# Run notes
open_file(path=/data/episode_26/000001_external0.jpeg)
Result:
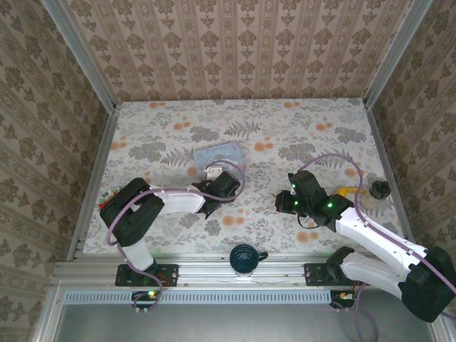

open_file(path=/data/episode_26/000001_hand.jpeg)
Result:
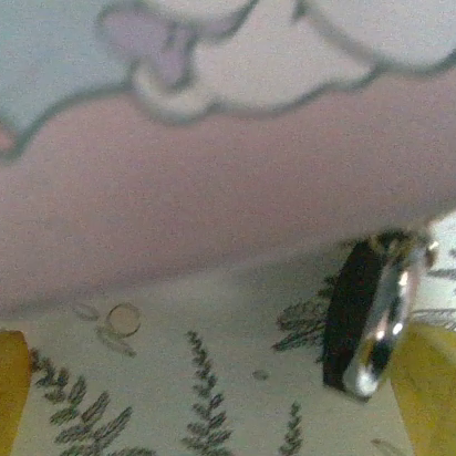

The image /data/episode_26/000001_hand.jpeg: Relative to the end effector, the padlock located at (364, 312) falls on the right.
